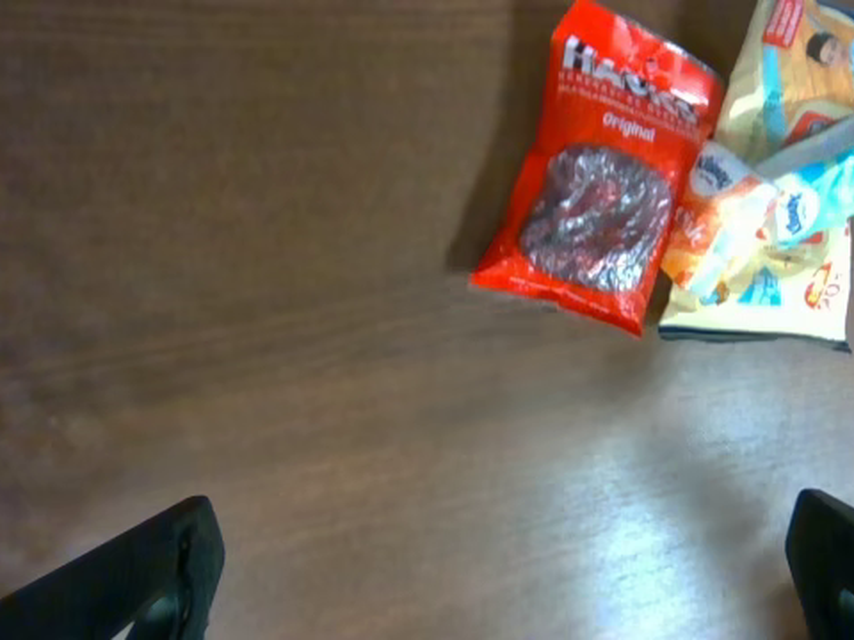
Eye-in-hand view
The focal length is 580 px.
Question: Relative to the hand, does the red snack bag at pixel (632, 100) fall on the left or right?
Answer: right

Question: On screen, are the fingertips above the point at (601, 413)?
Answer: no

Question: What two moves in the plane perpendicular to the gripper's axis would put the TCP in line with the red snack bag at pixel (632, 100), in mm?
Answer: right 67 mm / up 42 mm

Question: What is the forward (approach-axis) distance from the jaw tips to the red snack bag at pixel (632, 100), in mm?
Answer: 263 mm

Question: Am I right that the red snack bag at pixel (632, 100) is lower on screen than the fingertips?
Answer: no

